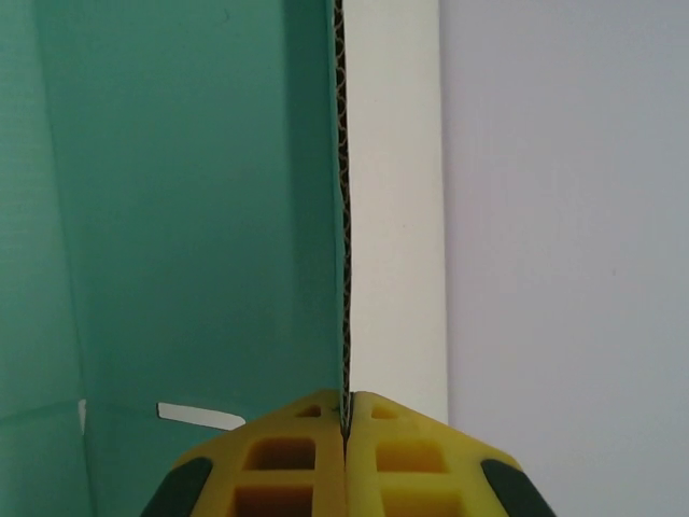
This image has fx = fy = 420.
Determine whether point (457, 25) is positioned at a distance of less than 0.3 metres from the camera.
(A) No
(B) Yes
(A)
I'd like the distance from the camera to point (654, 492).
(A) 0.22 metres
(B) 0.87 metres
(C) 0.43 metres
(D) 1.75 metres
(C)
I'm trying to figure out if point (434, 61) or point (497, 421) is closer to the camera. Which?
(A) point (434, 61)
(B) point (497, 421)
(A)
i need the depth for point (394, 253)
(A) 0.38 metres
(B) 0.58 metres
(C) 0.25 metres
(A)
